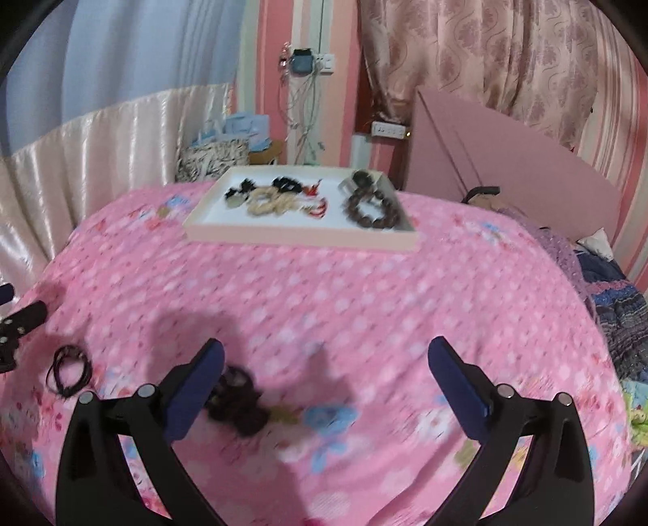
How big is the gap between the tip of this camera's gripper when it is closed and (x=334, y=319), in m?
0.12

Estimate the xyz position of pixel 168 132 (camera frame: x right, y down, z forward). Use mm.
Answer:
(-411, -349, 493)

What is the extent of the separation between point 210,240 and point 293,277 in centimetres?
13.8

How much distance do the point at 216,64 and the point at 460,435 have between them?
1.27 meters

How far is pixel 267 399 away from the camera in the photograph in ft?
0.59

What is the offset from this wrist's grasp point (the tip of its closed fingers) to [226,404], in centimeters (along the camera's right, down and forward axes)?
(-6.9, 6.0, 1.5)

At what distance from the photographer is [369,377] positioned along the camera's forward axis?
0.20 m

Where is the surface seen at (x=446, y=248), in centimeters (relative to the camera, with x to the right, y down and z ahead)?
(18.5, -2.6, 35.0)

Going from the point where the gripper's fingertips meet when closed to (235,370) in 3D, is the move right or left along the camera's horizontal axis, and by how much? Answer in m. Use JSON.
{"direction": "left", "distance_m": 0.070}

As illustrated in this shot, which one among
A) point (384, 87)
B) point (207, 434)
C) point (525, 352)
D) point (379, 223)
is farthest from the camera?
point (384, 87)

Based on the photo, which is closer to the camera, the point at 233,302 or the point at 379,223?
the point at 233,302

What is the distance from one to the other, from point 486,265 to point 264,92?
1065 mm

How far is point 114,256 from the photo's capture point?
28.2 cm

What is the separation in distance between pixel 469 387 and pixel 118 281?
0.38 metres

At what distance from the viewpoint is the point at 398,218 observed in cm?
39.0

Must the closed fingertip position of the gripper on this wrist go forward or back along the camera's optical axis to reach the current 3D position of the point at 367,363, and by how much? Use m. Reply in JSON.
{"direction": "forward", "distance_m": 0.083}

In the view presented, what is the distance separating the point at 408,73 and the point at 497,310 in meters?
1.02

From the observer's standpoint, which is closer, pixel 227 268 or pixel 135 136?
pixel 227 268

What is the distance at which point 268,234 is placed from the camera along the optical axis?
0.32 m

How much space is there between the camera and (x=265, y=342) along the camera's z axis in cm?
22.2

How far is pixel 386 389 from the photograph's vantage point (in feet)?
0.63

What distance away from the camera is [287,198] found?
0.40m

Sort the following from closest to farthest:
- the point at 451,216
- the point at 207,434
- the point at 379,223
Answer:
the point at 207,434
the point at 379,223
the point at 451,216

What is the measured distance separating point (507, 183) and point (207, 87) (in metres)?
1.41

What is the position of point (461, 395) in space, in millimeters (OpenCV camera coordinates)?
(49, 47, 71)

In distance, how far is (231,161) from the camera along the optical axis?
692 mm

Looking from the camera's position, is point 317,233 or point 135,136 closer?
point 317,233
